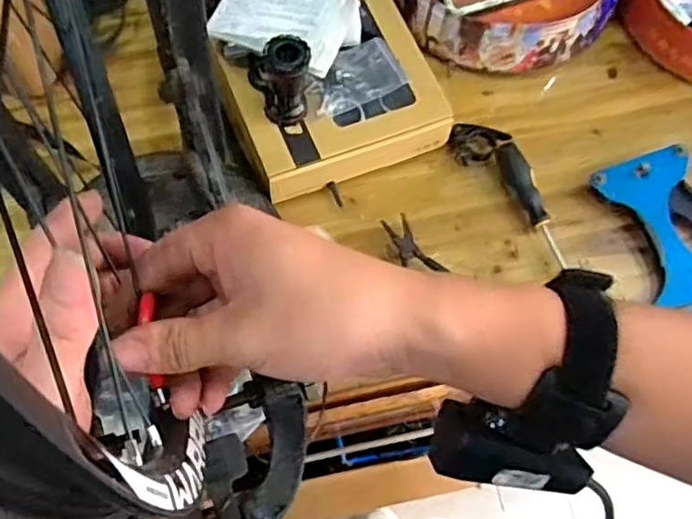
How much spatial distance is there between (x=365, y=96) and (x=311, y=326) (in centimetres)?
54.7

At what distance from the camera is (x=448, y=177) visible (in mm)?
791

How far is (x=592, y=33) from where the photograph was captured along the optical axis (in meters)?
0.838

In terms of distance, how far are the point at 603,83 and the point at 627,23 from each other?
79 millimetres

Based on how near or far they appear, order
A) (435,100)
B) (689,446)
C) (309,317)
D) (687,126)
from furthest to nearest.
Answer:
(687,126) > (435,100) > (689,446) > (309,317)

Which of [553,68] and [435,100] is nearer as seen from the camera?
[435,100]

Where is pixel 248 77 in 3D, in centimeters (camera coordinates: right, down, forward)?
(-11.4, -20.5, 75.4)

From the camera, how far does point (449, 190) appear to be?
0.789 meters

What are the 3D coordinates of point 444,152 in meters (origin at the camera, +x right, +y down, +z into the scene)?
(0.115, -0.124, 0.789)

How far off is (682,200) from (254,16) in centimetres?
52.5

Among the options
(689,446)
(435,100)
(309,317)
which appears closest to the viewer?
(309,317)

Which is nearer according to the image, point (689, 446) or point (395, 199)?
point (689, 446)

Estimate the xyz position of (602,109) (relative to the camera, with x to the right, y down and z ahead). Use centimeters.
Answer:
(30.9, -17.9, 81.9)

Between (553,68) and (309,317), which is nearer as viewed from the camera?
(309,317)

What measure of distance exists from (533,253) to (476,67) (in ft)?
0.782

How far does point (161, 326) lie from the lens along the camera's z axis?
10.30 inches

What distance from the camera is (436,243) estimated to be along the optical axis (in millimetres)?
769

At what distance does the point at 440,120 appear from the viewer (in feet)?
2.430

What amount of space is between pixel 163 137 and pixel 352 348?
14.00 inches

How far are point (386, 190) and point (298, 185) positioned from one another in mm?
116

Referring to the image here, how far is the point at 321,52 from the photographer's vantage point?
70.3 cm

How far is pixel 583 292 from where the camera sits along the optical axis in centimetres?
25.9

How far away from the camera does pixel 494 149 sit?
0.779 meters
